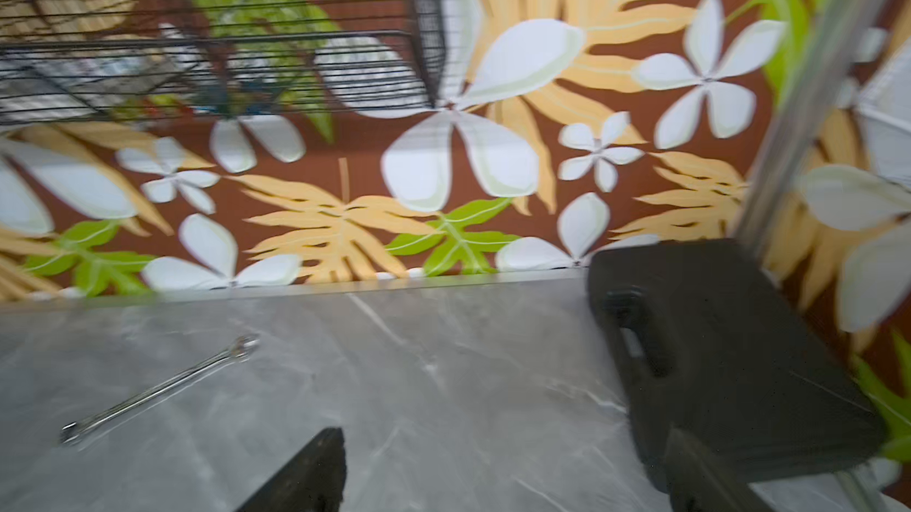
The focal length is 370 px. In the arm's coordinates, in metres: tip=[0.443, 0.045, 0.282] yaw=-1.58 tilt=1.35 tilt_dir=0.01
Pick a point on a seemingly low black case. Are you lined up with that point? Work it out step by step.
Seemingly low black case: at (733, 345)
Where the gripper would land, going straight down: below the picture
Offset right in the picture: about 0.199 m
Offset up in the picture: about 0.172 m
Picture right, in the arm's axes = (cos(yaw), sin(yaw)) = (cos(-1.58), sin(-1.58)) = (-0.009, -1.000)
Picture up, in the arm's axes = (-sin(yaw), cos(yaw)) = (1.000, -0.009)
Move = offset right * picture right + offset up * picture up = 0.199 * (-0.009, -1.000) + 0.172 * (1.000, -0.009) = (0.170, -0.201) m
New position = tip + move = (0.443, 0.045) + (0.170, -0.201) = (0.613, -0.156) m
Distance to move = sqrt(0.170^2 + (-0.201)^2) = 0.263 m
Lined up (within 0.02 m)? 0.263 >= 0.02, so no
